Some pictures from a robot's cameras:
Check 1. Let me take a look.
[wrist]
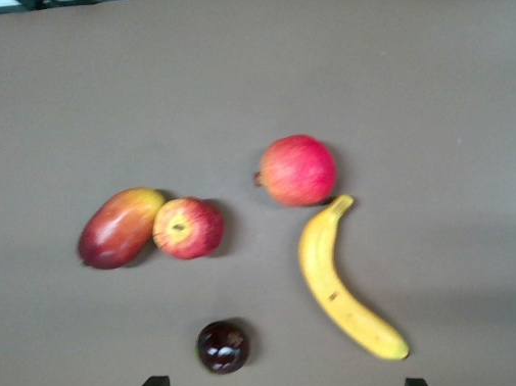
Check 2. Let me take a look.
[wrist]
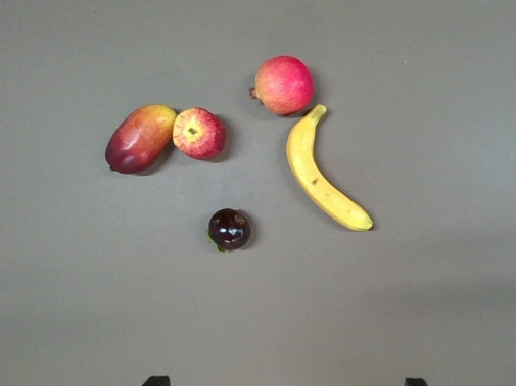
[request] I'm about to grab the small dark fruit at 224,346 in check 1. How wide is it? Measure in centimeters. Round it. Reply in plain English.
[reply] 6 centimetres or so.
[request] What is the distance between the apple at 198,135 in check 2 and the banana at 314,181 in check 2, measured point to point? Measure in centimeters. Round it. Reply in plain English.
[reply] Straight line: 17 centimetres.
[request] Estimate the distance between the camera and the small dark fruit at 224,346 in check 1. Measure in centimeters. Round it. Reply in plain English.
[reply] It's about 43 centimetres away.
